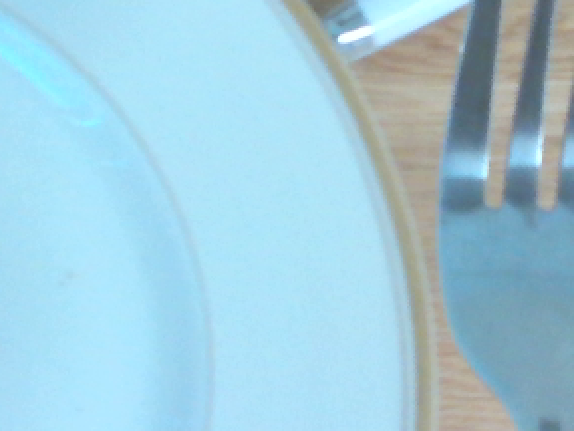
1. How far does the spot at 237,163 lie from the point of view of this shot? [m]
0.241m
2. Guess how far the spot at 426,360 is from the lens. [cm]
23.7cm
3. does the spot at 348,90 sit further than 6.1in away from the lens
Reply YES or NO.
YES
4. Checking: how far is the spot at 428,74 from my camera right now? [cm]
27.4cm
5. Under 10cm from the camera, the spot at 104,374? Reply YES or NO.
NO
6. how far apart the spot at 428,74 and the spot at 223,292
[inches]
2.9in
